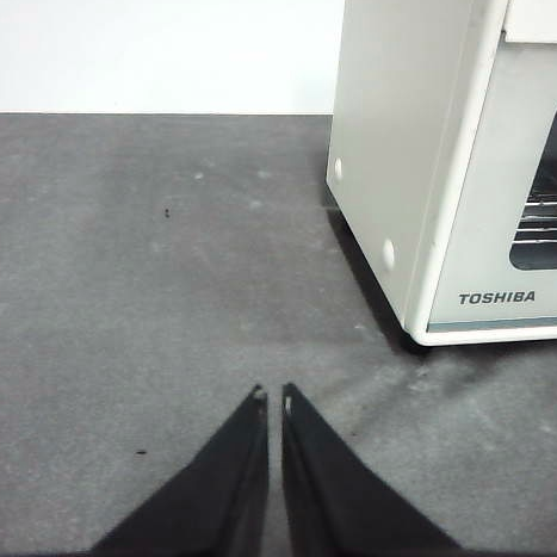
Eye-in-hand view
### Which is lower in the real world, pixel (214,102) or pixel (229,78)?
Pixel (214,102)

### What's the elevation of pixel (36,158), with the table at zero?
Roughly 0 mm

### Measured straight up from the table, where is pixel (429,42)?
Roughly 165 mm

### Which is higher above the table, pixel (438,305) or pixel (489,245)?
Pixel (489,245)

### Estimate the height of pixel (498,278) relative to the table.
Roughly 65 mm

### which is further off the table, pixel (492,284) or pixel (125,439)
Pixel (492,284)

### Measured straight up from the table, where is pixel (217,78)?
Roughly 45 mm

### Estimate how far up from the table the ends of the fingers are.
Roughly 117 mm

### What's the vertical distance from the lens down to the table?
Roughly 209 mm

